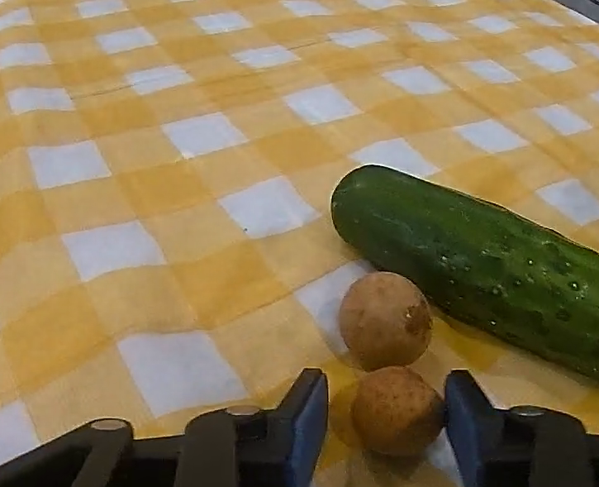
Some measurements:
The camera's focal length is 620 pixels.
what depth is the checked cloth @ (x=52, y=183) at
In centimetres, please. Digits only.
22.9
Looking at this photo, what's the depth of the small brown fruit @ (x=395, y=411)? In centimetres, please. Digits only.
15.3
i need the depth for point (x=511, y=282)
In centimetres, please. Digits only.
17.7
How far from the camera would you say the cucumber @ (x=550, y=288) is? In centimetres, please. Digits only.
17.3
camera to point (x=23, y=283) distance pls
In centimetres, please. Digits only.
19.2
